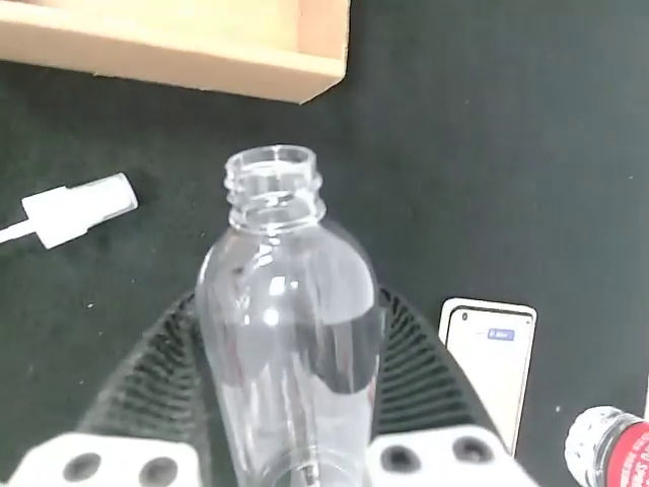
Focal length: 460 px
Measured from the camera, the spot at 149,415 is 9cm away.
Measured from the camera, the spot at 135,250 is 21cm away.
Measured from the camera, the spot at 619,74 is 32cm away.
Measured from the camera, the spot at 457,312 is 28cm away.
